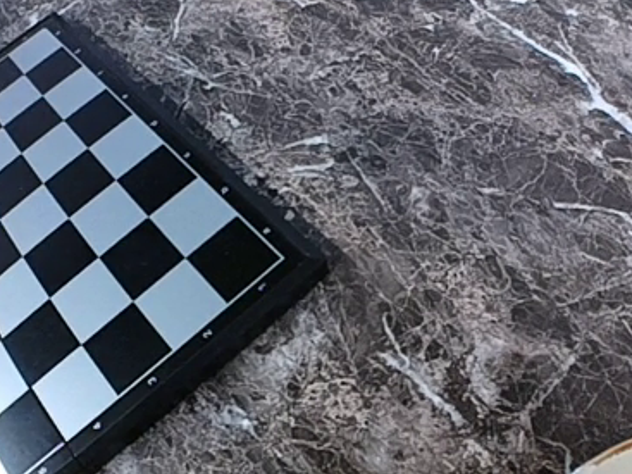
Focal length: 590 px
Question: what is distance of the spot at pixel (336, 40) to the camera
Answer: Estimated at 351 mm.

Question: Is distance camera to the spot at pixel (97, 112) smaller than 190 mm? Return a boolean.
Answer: false

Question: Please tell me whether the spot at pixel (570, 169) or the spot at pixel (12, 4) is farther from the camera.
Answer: The spot at pixel (12, 4) is deeper.

